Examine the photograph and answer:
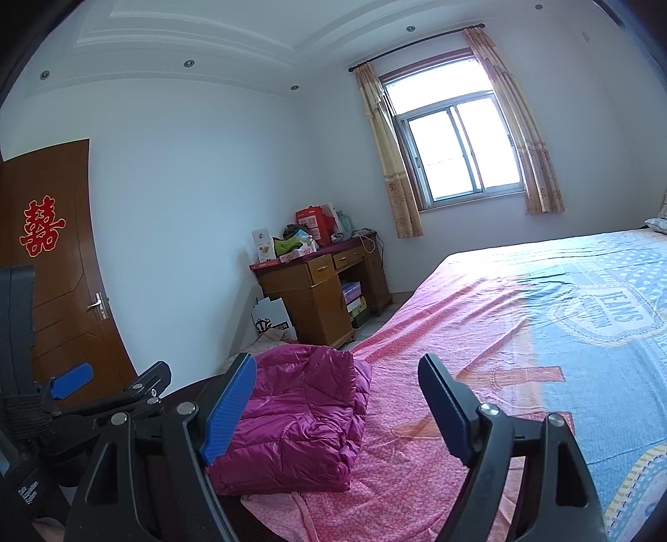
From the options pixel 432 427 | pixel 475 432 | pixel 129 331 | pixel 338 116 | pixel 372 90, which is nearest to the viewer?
pixel 475 432

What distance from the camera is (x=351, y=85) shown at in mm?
2170

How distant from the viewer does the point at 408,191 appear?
2069 mm

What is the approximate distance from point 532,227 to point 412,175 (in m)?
1.17

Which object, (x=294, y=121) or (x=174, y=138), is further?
(x=294, y=121)

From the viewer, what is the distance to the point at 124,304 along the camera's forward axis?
4.064ft

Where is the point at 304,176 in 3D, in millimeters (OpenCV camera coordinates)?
(-337, -1172, 2581)

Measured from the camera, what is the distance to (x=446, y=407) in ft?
0.26

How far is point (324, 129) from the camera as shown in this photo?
2513 mm

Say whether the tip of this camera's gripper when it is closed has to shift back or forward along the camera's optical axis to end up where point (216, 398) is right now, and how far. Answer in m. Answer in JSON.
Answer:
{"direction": "back", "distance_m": 0.047}

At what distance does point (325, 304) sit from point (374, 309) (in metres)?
0.69

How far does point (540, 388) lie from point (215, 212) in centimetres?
210.5

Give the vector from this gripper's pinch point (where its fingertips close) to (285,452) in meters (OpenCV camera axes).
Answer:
(-0.058, 0.151, 0.113)

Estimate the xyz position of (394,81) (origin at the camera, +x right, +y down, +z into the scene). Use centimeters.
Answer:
(59.3, -206.3, 195.9)

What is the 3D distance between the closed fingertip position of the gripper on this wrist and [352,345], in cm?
188.2

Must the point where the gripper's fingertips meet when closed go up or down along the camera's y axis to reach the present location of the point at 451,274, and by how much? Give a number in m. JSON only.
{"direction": "up", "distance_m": 0.080}

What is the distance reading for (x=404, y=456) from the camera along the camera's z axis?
0.783 feet

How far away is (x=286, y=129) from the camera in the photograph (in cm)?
242.6

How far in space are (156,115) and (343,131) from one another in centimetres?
186.9

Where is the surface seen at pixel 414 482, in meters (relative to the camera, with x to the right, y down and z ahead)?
(0.080, 0.202, 0.199)

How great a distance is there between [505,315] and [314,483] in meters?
0.52

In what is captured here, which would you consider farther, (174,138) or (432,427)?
(174,138)

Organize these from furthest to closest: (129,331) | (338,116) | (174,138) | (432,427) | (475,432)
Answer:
1. (338,116)
2. (174,138)
3. (129,331)
4. (432,427)
5. (475,432)

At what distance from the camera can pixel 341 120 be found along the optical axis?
2365 millimetres

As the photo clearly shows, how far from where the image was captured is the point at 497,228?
1.80 meters

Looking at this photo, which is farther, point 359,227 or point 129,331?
point 359,227

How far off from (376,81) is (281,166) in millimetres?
1317
